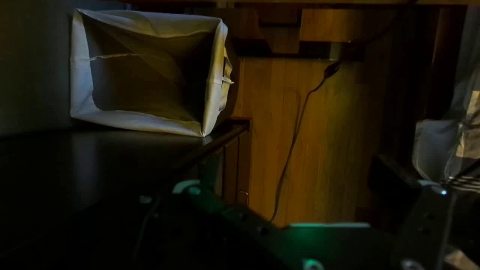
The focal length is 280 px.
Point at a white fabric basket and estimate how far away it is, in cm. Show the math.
Position in the image: (212, 86)
Opposite edges: (70, 66), (230, 78)
Span in pixels = √((230 - 70)² + (78 - 66)²) = 160 px
Real span ≈ 47.6 cm
Depth = focal length · real span / span in pixels = 280 · 47.6 / 160 = 83.3 cm
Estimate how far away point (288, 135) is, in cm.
130.3
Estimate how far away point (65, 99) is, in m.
0.817
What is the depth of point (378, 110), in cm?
120.1
